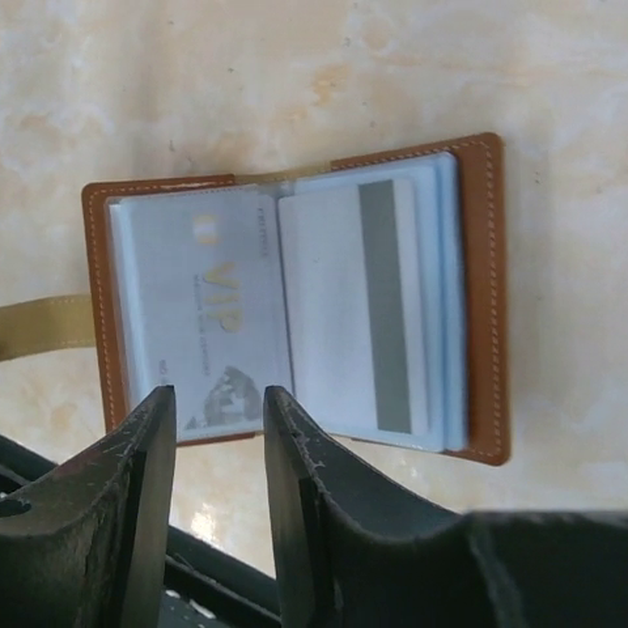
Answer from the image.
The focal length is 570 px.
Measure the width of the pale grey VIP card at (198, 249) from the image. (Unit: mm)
Looks like 60mm.

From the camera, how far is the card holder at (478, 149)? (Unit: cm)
About 17.6cm from the camera.

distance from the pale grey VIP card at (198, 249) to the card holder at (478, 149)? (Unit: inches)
Looks like 3.9in.

